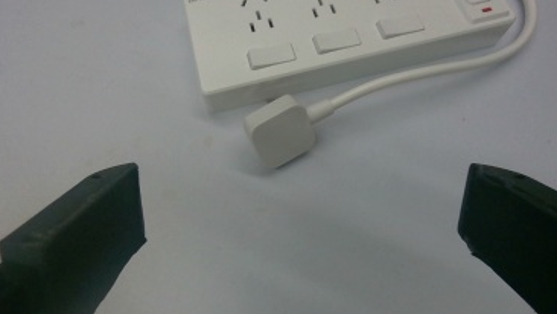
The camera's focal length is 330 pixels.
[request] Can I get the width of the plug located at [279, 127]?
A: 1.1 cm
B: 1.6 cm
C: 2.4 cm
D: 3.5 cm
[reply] D
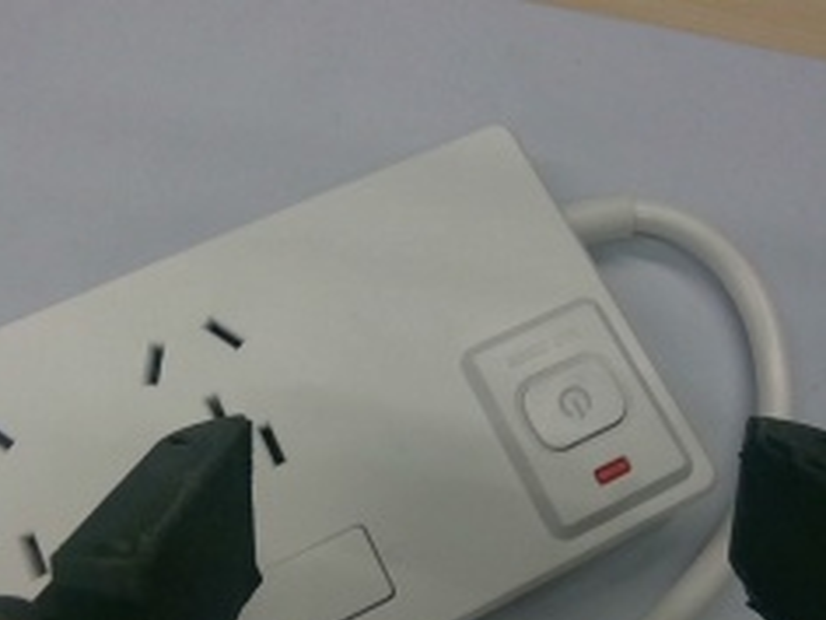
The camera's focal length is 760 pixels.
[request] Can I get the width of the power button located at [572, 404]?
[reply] 1.7 cm.
